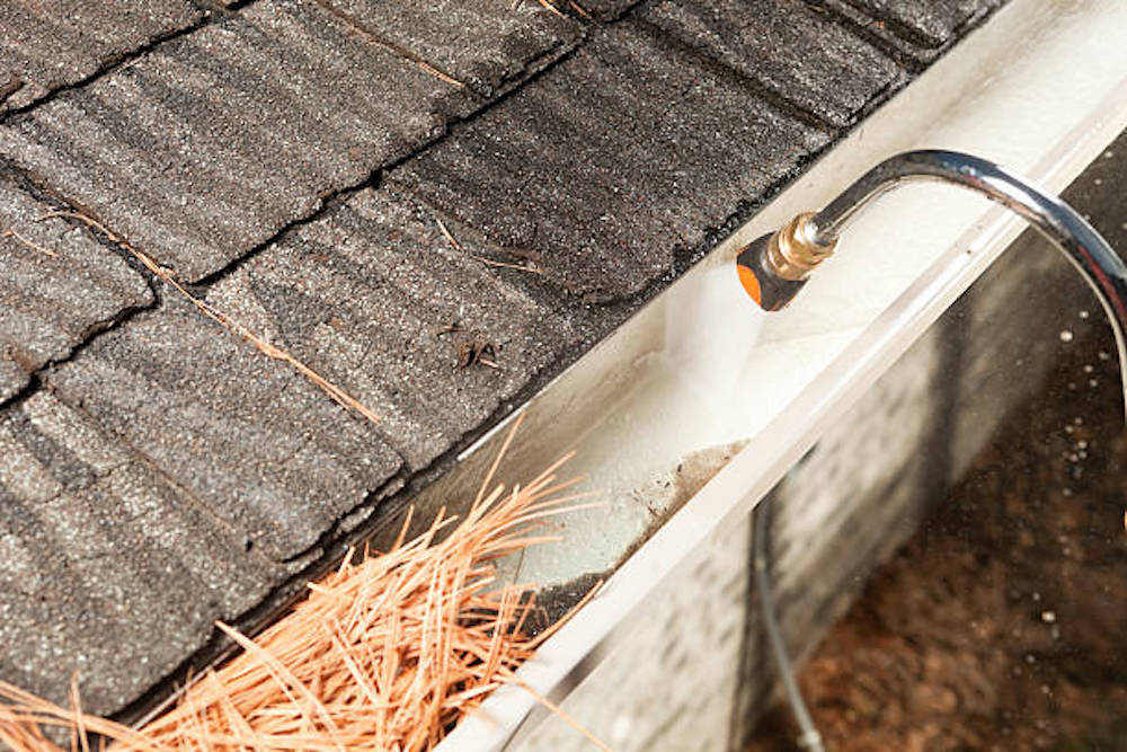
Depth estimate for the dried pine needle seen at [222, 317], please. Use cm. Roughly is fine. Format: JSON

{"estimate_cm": 92}

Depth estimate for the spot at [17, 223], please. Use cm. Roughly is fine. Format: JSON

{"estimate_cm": 94}

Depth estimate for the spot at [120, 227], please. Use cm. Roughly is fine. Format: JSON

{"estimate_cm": 94}

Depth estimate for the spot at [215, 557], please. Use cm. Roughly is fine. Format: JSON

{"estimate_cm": 86}

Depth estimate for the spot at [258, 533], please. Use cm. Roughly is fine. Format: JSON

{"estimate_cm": 86}

